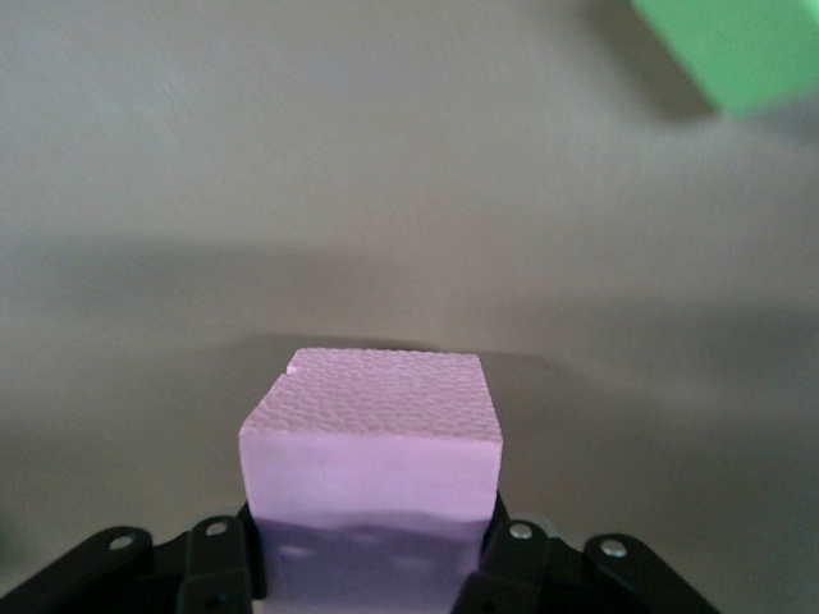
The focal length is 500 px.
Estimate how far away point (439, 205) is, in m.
0.189
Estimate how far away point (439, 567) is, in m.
0.123
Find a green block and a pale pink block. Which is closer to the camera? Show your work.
Green block: at (749, 51), depth ≈ 15.0 cm
Pale pink block: at (371, 447), depth ≈ 11.3 cm
Compare the depths: 11.3 < 15.0
Closer to the camera: pale pink block
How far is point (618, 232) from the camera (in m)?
0.188
